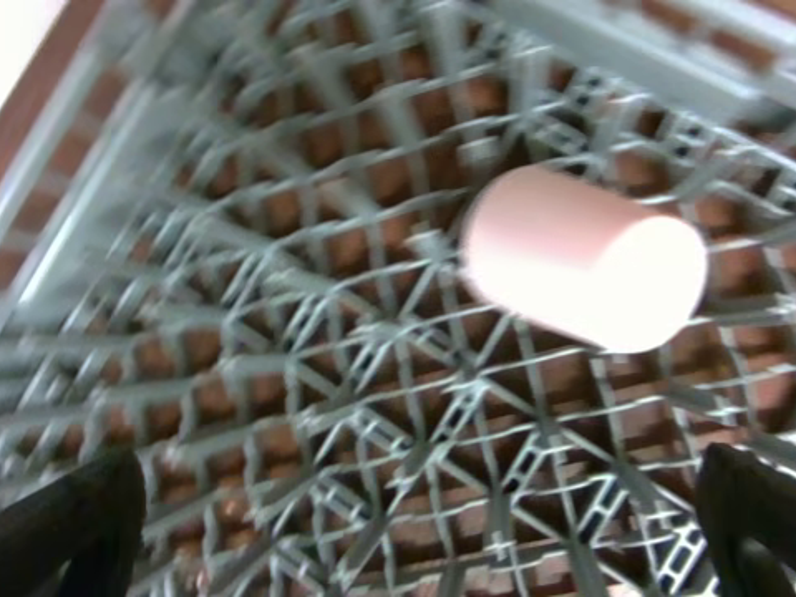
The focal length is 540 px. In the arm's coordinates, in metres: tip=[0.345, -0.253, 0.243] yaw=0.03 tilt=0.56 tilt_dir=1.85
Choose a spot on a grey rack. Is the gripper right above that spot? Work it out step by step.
Grey rack: pixel (206, 309)
Going straight down, the gripper lands at: (486, 399)
Gap right in the picture ≈ -0.184 m
Gap up in the picture ≈ 0.057 m
Picture right, in the arm's axes = (cos(yaw), sin(yaw)) = (cos(0.03), sin(0.03)) = (1.000, 0.030)
Picture up, in the arm's axes = (-sin(yaw), cos(yaw)) = (-0.030, 1.000)
Move = gap right * picture right + gap up * picture up = -0.184 * (1.000, 0.030) + 0.057 * (-0.030, 1.000) = (-0.186, 0.051) m
New position = tip + move = (0.345, -0.253) + (-0.186, 0.051) = (0.159, -0.202) m
Distance to move = sqrt((-0.186)^2 + 0.051^2) = 0.193 m
Lined up (within 0.02 m)? 0.193 >= 0.02, so no
